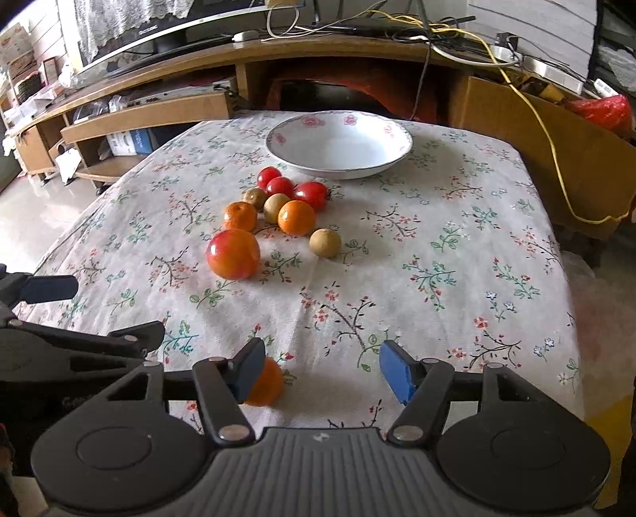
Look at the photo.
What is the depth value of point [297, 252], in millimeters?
262 mm
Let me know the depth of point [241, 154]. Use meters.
0.382 m
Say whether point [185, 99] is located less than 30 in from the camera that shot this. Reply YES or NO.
YES
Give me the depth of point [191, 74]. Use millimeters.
532 mm
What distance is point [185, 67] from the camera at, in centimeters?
40.9 cm
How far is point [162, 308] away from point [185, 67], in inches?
18.5 in
